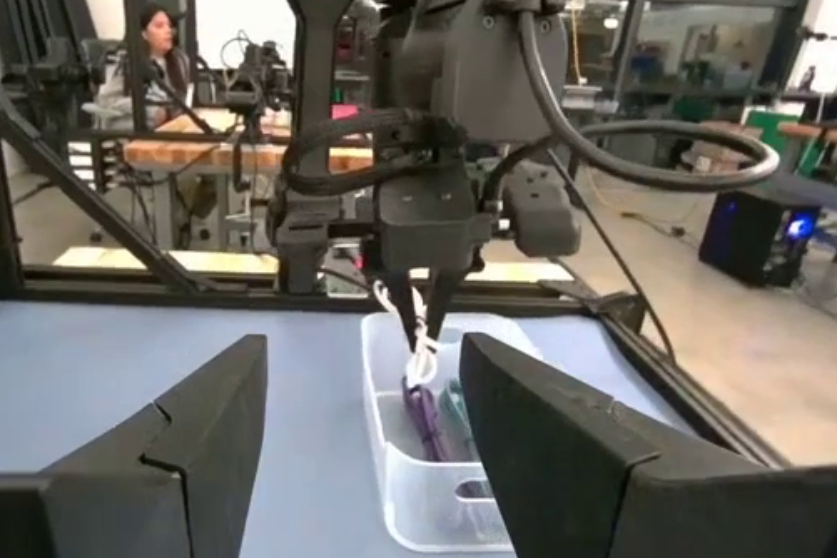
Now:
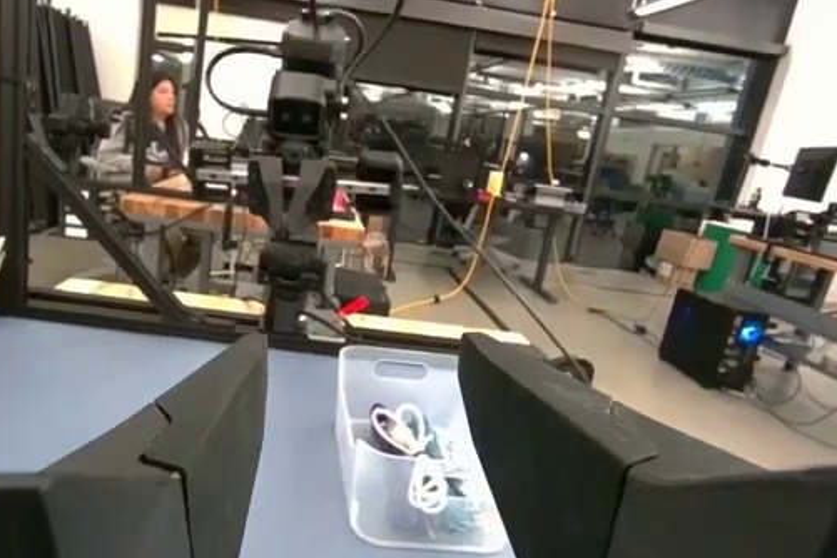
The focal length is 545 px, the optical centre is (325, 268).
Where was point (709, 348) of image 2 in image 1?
[754, 246]
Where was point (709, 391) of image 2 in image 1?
[753, 291]
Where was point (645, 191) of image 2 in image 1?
[681, 80]
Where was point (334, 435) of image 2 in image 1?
[362, 414]
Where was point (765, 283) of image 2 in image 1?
[817, 171]
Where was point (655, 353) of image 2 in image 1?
[695, 255]
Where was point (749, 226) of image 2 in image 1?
[799, 109]
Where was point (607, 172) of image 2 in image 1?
[638, 64]
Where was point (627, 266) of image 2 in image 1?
[661, 164]
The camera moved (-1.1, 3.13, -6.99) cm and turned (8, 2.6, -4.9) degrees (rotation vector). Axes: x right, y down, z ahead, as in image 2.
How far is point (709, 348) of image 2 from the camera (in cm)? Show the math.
In image 1: (754, 246)
Lens distortion: small
With the camera's turn undone = (754, 246) rotated by (-8, -2.6, 4.9) degrees = (716, 357)
Parallax in y = 357 - 348 = 9 px, too small to triangulate
Estimated depth ~ 300.0 cm
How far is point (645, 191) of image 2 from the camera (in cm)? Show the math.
In image 1: (681, 80)
Lens distortion: small
With the camera's turn undone = (681, 80) rotated by (-8, -2.6, 4.9) degrees = (646, 193)
Parallax in y = 193 - 191 = 2 px, too small to triangulate
Estimated depth ~ 482.1 cm
